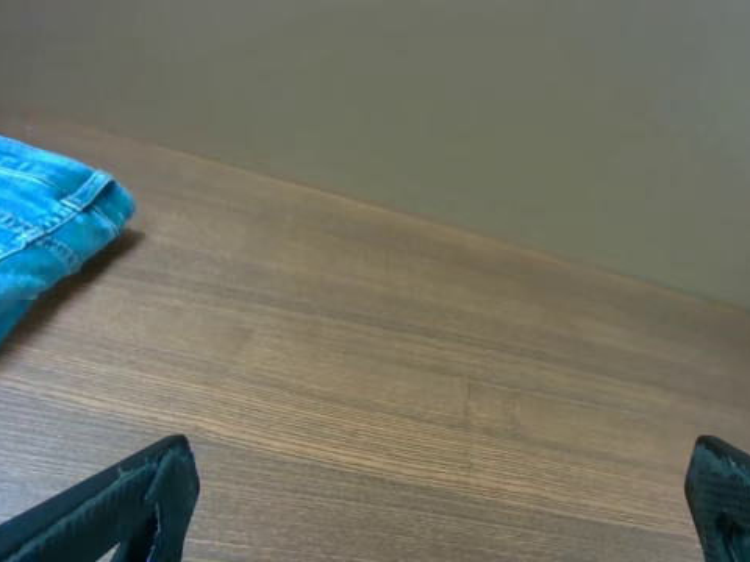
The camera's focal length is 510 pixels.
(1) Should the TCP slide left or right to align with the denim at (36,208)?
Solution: Pretty sure it's left.
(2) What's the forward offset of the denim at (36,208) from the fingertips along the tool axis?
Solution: Roughly 9.3 inches ahead of the tips.
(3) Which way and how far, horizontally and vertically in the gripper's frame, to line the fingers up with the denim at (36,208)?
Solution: It's 10.3 inches to the left and 1.0 inches down.
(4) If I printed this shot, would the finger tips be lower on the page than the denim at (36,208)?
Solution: Yes.
